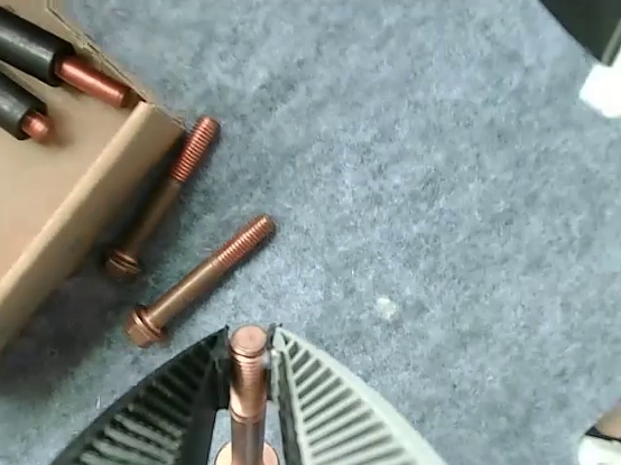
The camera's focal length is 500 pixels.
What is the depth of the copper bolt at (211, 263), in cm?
20.2
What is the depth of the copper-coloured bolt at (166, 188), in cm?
20.0
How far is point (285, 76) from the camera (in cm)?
20.1
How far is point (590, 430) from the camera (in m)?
0.22
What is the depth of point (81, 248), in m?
0.20
